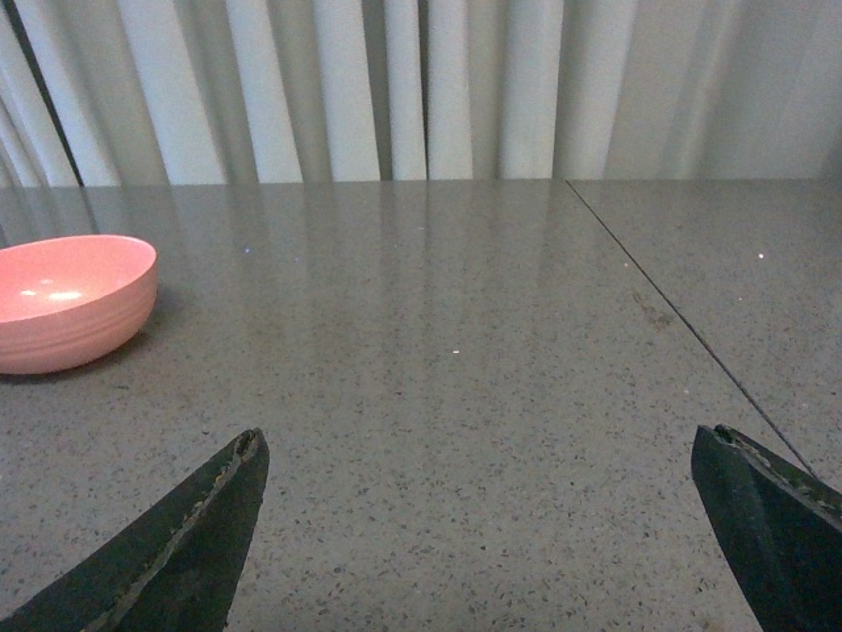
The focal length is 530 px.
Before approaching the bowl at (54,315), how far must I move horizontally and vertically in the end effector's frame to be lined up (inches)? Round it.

Left by 8 inches / down by 3 inches.

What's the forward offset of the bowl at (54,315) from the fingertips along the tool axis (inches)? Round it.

Roughly 7 inches.

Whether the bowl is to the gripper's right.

No.

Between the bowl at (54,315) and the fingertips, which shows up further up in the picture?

The bowl at (54,315).

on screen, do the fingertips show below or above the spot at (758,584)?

Above.

